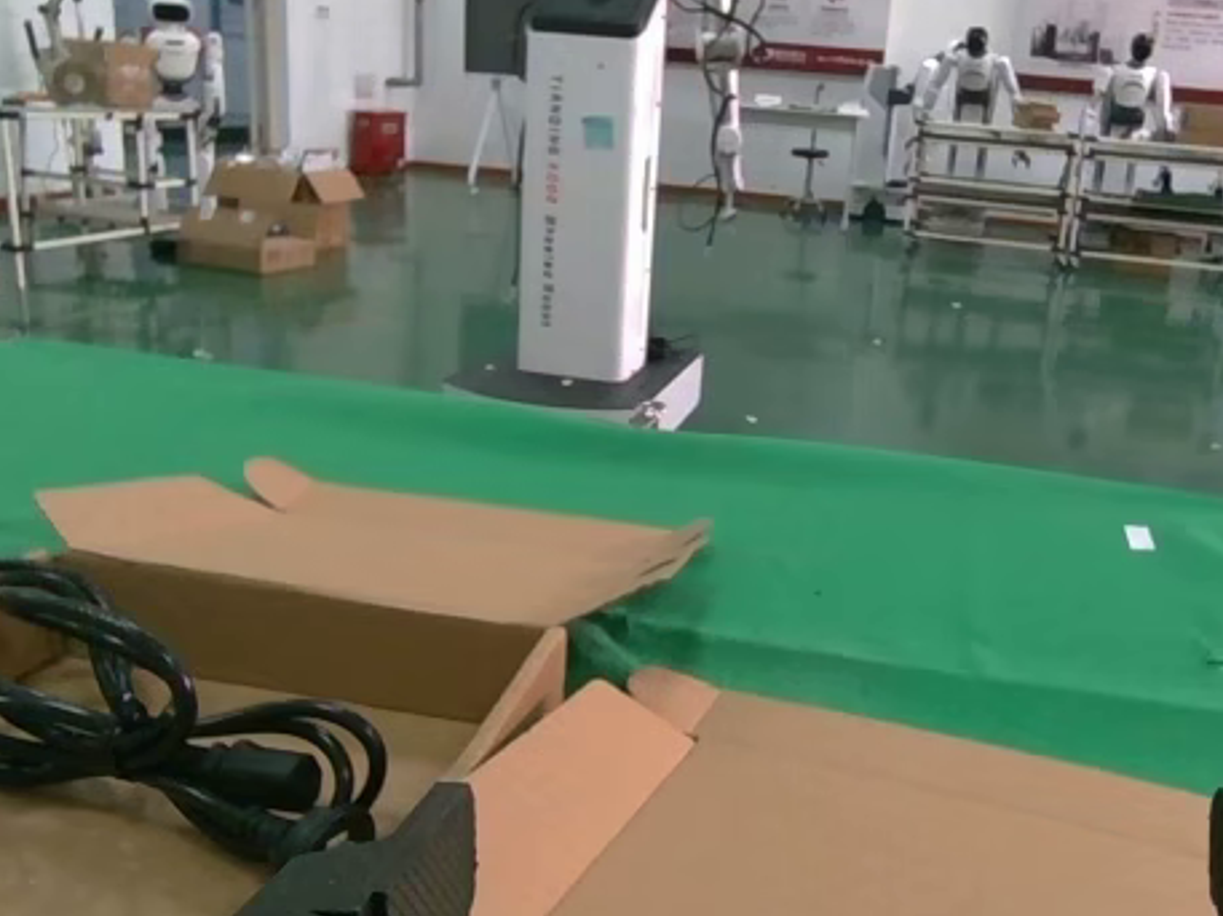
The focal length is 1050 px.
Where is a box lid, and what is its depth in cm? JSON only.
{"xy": [469, 558], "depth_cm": 58.0}
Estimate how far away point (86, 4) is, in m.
5.07
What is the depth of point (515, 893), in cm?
31.9
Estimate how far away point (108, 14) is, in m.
5.19
